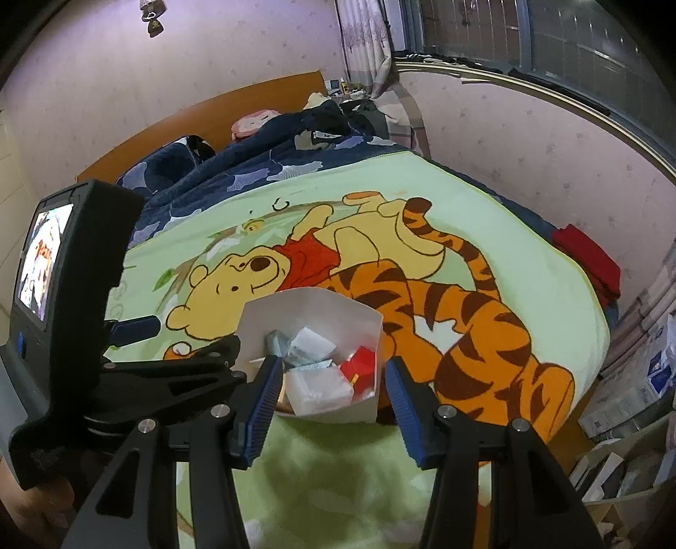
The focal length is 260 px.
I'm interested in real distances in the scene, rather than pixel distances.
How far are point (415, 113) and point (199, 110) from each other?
1.392 meters

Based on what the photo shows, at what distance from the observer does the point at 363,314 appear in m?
0.335

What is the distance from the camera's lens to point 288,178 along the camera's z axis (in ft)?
3.174

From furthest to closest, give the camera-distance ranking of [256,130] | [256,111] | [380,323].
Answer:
[256,111] → [256,130] → [380,323]

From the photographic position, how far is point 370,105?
134.0 cm

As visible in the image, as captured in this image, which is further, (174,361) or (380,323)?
(380,323)

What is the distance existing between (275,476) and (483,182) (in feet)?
5.133

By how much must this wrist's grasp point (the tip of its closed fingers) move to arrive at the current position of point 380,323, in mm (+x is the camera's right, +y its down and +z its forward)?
(58, 3, 191)

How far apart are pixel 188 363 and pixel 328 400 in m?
0.238

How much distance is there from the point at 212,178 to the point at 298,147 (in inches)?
20.00

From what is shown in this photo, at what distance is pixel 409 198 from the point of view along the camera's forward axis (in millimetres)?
776

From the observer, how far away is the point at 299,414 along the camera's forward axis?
31.0 cm

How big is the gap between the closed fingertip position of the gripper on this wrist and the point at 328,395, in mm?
216

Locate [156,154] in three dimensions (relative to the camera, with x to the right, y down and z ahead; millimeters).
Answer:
(-1128, -874, 1198)

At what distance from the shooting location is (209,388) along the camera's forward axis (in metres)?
0.105

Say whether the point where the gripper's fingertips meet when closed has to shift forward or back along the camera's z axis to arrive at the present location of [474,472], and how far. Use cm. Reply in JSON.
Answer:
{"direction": "back", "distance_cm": 7.4}

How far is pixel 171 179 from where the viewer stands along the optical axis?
1315 millimetres

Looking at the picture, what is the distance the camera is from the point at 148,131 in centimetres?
113.3

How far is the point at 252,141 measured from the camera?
1198 mm

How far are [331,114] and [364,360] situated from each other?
4.887 ft

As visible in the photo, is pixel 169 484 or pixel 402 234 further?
pixel 402 234

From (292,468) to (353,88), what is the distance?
2244mm

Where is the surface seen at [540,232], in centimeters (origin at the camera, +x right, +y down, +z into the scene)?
(63.9, -18.4, 59.4)

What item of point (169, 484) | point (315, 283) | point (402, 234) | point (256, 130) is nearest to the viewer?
point (169, 484)

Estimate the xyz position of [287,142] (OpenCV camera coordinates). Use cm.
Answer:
(-26.0, -86.0, 130.9)

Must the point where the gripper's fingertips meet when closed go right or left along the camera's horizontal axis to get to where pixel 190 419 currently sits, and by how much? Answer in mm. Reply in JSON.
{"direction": "left", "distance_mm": 64}

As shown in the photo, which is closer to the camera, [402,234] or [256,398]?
[256,398]
